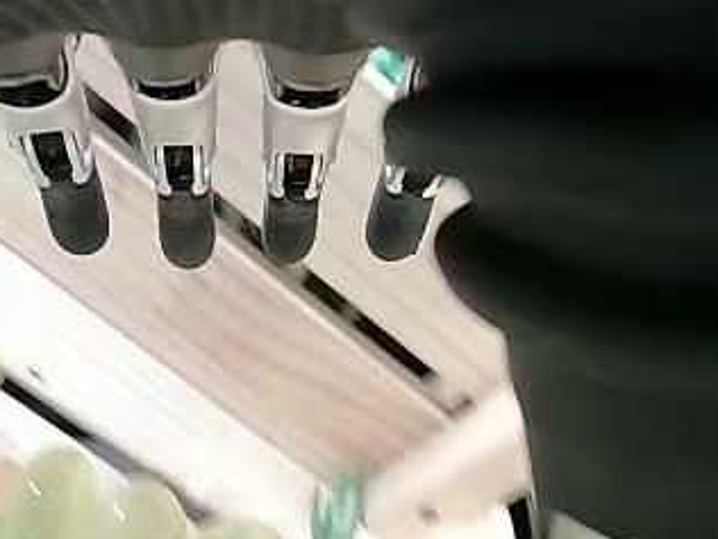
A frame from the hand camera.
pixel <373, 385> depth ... 30.2 cm
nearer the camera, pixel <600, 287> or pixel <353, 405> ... pixel <600, 287>
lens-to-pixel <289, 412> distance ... 30.6 cm
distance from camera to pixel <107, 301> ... 28.7 cm
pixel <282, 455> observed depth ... 30.1 cm
